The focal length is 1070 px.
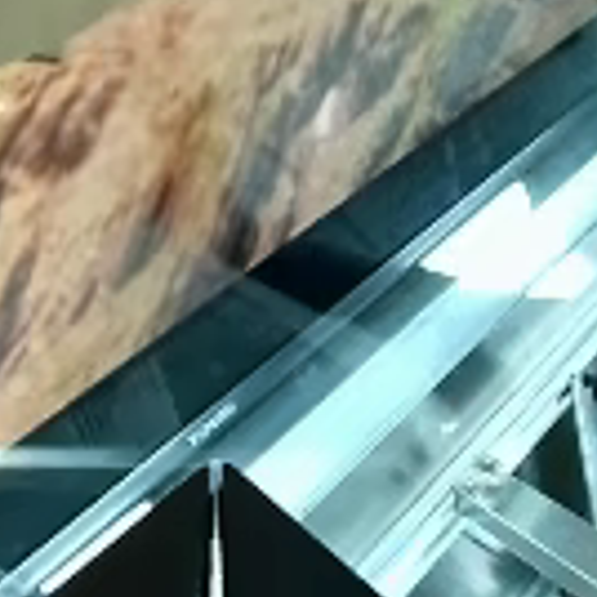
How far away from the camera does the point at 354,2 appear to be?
0.499 meters

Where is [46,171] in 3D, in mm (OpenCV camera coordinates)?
(-91, -46, 385)

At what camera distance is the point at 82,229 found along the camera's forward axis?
1.316 feet

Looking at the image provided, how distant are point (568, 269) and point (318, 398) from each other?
0.237 m

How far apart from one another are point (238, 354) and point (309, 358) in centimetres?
4.6

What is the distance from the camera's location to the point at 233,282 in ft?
1.532

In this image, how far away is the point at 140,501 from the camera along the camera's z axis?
17.26 inches

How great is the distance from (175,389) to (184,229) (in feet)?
0.222

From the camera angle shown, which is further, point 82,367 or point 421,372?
point 421,372

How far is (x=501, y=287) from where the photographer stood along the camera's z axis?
0.596 m

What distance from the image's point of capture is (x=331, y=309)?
51.9 centimetres

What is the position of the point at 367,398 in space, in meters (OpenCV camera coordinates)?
(0.033, 0.048, 0.514)

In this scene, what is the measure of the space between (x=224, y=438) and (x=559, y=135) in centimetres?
30.9

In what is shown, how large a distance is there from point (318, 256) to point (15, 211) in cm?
17.0

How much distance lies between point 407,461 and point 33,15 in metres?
0.305

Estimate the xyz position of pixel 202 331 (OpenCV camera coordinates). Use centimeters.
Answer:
(-4.1, 1.4, 45.6)

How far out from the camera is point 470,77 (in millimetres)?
580

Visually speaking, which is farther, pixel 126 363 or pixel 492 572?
pixel 492 572

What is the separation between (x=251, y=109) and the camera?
46.0cm

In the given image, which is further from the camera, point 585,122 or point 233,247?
point 585,122

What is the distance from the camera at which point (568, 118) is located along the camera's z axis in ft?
2.176
